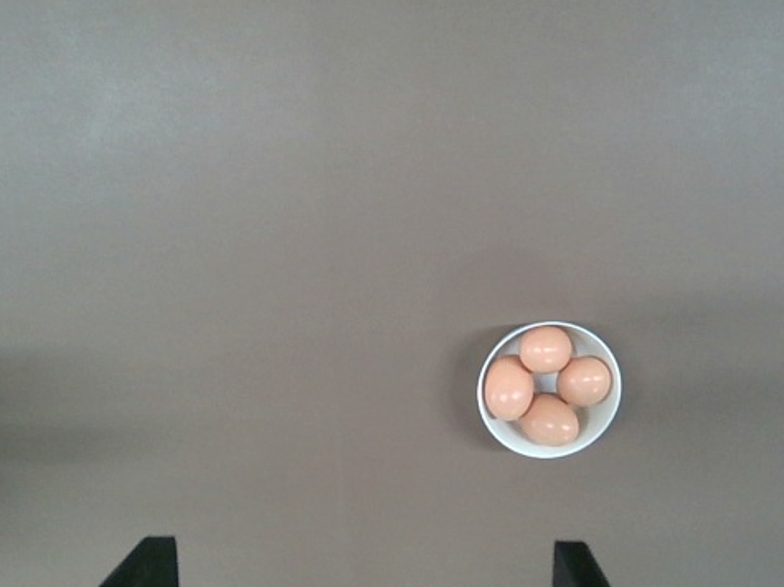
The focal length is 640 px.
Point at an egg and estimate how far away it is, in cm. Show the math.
Pixel: (510, 385)
Endpoints: (509, 356), (509, 419)
Span in the image = 419 − 356 = 63 px
True span ≈ 5.1 cm
Distance from the camera = focal length × true span / span in the image = 640 × 5.1 / 63 = 51.8 cm
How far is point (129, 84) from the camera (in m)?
0.516
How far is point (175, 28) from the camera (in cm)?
50.5
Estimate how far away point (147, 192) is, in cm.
53.5
